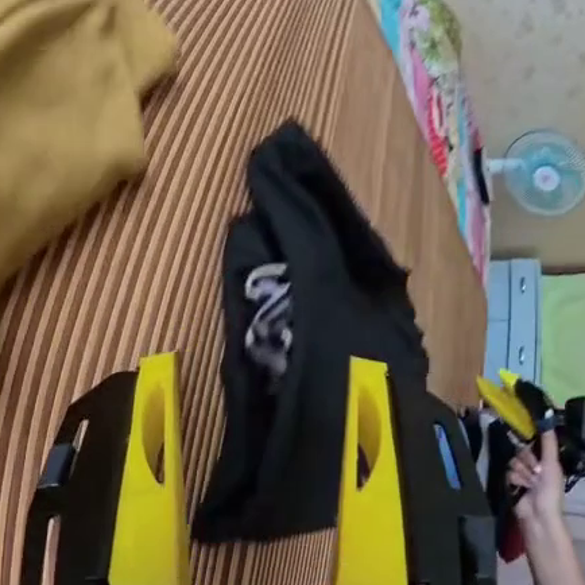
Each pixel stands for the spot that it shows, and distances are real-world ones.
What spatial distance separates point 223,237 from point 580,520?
110.58 inches

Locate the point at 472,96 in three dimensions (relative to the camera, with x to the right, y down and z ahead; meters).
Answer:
(0.786, -0.890, 1.499)

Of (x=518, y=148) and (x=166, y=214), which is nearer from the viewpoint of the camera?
(x=166, y=214)

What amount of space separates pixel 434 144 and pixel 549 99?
3.291 ft

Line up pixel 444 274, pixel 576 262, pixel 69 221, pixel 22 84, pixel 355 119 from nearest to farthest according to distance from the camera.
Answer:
pixel 22 84
pixel 69 221
pixel 355 119
pixel 444 274
pixel 576 262

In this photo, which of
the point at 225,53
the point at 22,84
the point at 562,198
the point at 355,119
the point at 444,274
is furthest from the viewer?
the point at 562,198

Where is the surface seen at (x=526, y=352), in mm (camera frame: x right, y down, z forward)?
(1459, 314, 2107)

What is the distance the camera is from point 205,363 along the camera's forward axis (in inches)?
9.26

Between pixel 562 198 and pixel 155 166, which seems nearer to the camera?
pixel 155 166

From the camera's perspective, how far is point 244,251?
0.257 m

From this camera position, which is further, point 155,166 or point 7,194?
point 155,166

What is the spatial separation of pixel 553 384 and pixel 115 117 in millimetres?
2672

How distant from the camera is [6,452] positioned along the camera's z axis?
0.429ft

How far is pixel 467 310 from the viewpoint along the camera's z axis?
1114mm

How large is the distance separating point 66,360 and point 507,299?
2617mm

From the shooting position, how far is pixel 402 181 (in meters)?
0.644

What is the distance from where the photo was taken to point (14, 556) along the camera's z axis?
0.390ft

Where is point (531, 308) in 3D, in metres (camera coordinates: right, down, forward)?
(1.540, 0.041, 2.200)

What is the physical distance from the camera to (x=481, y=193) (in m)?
1.546

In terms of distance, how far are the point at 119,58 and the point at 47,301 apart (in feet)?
0.414

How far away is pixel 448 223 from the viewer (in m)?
0.948

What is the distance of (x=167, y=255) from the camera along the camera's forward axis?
0.708 ft

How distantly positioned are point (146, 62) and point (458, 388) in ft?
3.515
